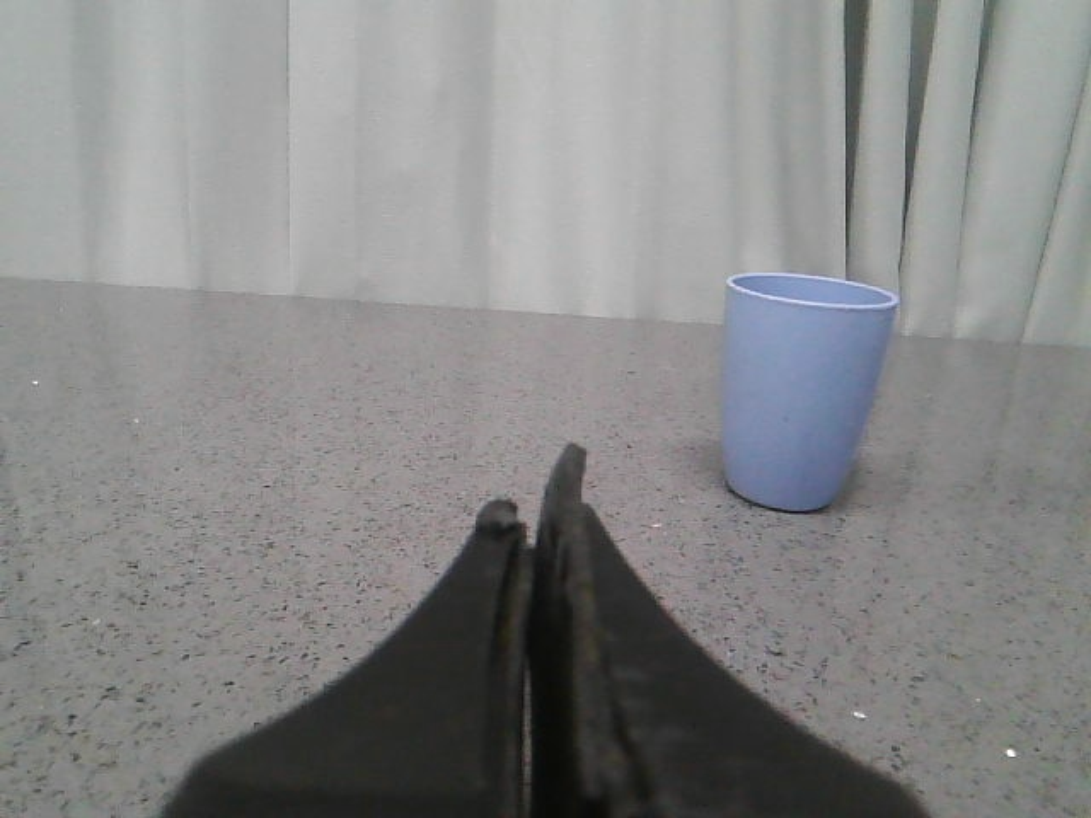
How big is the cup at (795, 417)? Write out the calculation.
Physical size ≈ 12.0 cm
Endpoints: (783, 508), (814, 277)
Size in pixels = sqrt((814 - 783)^2 + (508 - 277)^2) = 233 px
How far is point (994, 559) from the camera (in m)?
0.377
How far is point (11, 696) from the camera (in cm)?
24.7
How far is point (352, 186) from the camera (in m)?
0.753
